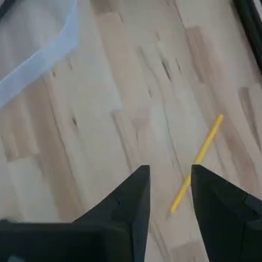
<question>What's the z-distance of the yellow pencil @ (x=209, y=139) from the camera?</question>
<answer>~348 millimetres</answer>
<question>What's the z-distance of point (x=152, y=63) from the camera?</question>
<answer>~361 millimetres</answer>
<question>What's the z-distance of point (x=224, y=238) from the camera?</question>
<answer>~69 millimetres</answer>
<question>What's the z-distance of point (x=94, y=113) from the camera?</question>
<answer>~348 millimetres</answer>
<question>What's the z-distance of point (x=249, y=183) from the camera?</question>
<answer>~342 millimetres</answer>
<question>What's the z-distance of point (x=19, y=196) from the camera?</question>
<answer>~329 millimetres</answer>
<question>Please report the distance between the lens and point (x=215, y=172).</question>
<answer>~343 millimetres</answer>
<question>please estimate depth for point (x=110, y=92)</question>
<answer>~353 millimetres</answer>
